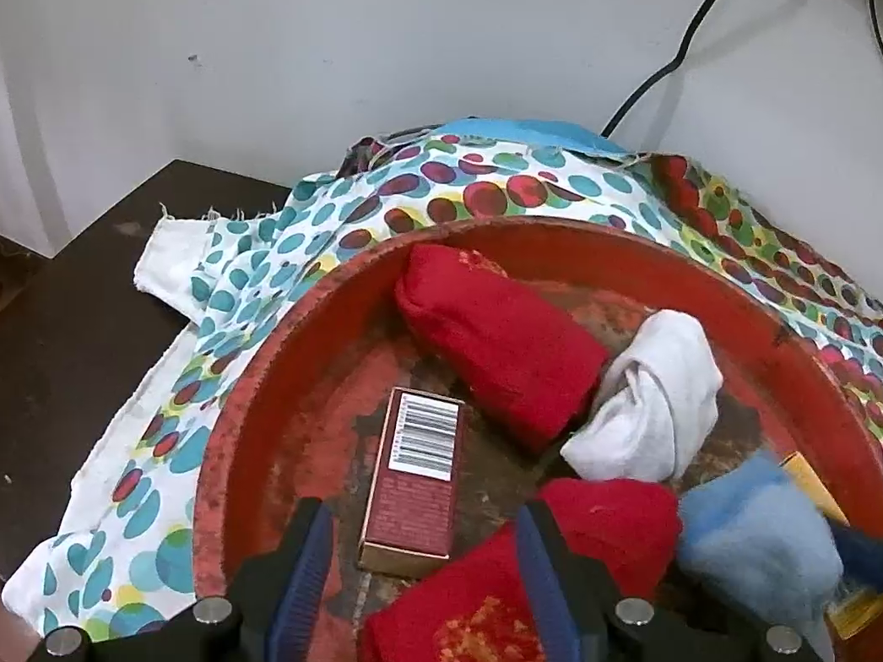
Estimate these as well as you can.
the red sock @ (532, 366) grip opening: 2 inches
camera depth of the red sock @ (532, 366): 8 inches
